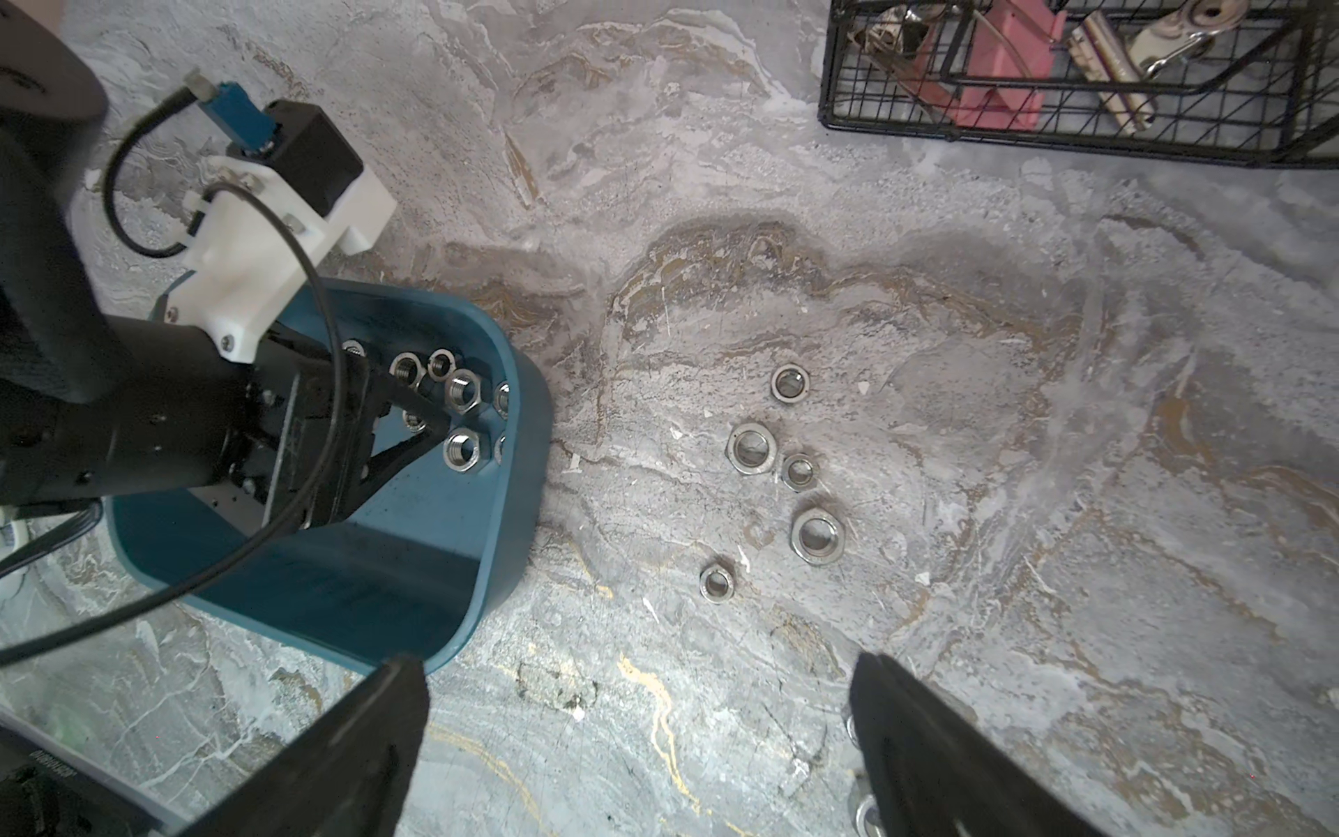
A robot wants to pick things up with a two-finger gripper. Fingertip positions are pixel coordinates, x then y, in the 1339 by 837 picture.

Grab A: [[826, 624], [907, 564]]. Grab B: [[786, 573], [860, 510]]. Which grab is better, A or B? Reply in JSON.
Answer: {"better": "B", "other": "misses"}

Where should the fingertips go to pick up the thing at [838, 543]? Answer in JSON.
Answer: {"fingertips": [[780, 566], [855, 503]]}

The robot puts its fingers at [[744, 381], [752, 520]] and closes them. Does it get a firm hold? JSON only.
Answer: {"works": true}

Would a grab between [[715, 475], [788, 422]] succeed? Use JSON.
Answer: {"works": true}

